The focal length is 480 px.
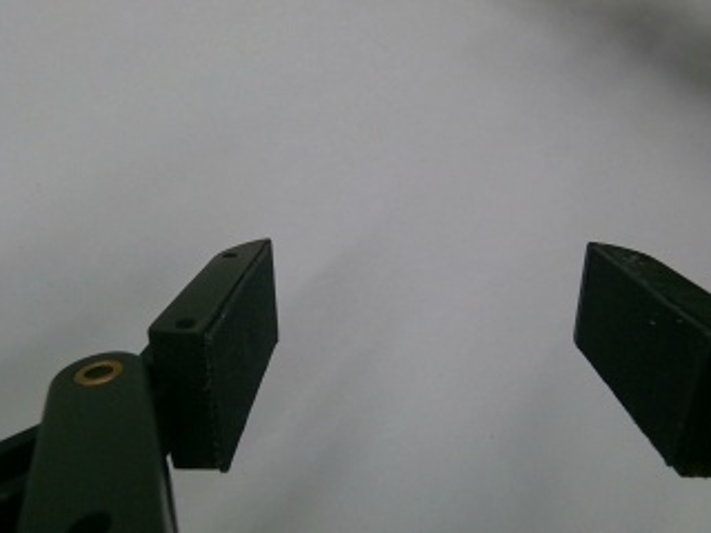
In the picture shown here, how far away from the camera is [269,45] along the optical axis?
0.791 ft

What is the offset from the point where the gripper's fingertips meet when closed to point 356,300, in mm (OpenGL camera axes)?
(-15, -11, -71)

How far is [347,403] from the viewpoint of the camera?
0.535ft

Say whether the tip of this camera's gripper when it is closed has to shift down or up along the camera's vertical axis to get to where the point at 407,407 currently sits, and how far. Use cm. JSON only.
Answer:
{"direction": "down", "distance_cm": 4.7}

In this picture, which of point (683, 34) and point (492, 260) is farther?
point (683, 34)

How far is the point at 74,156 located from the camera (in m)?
0.19

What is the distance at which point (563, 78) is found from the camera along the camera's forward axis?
27.9 centimetres

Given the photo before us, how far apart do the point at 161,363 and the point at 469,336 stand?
0.439 ft

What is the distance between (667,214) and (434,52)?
5.98 inches

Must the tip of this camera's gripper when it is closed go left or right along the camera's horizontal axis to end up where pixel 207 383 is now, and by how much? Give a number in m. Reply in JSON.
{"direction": "left", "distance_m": 0.037}

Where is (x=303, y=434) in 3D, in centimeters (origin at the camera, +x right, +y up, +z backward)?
(-1.7, -5.4, -15.5)

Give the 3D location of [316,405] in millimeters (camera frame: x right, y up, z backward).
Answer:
(-13, -46, -161)

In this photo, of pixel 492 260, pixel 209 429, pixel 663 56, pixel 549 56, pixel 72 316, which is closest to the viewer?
pixel 209 429

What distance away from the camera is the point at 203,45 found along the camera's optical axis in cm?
23.2

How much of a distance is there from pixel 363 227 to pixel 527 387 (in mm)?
90

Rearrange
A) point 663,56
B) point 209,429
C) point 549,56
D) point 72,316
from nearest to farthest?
point 209,429 < point 72,316 < point 549,56 < point 663,56

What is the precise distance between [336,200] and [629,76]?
224 millimetres

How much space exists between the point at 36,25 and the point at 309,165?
136 mm

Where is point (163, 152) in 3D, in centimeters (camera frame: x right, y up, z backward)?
(-7.7, 4.6, -19.8)

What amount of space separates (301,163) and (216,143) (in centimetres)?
3.6

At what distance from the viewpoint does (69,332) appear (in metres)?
0.16

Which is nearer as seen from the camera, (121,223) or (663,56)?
(121,223)

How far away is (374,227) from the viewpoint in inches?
7.89

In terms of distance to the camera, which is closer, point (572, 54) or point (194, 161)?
point (194, 161)

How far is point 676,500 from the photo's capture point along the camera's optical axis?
0.17 m

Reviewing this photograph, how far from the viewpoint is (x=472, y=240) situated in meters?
0.21

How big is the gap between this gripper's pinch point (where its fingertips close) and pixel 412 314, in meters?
0.07
